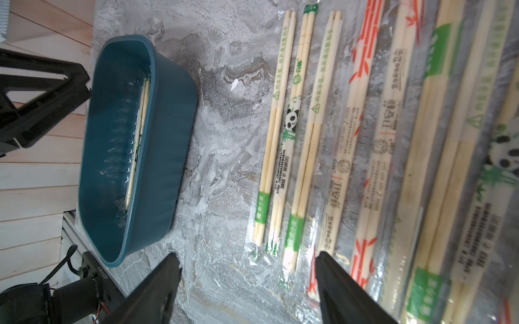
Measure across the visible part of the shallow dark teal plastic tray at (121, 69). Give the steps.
Actual size ≈ 21.4 cm
Edges: (117, 265), (152, 44)
Size in the image = √((152 - 117)² + (265 - 44)²) = 224 px
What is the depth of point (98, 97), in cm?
25.5
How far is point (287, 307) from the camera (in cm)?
15.8
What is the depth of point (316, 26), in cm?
15.0
